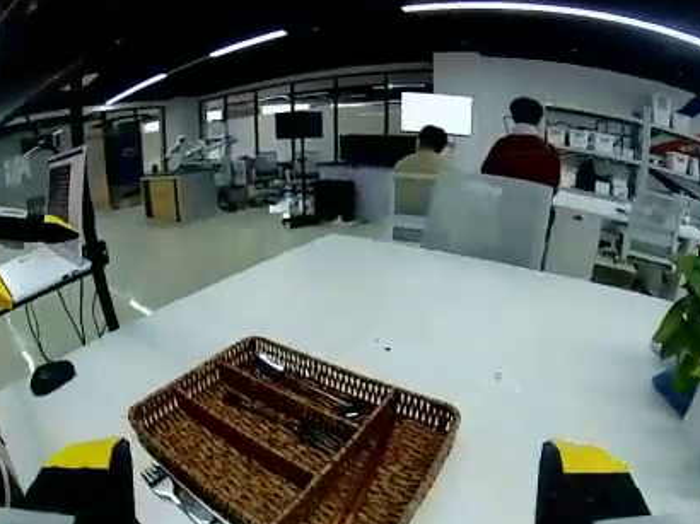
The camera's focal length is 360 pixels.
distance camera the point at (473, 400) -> 0.503m
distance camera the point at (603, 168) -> 3.975m
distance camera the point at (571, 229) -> 2.389m
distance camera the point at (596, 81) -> 3.652m
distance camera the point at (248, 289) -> 0.872m
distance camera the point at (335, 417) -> 0.405m
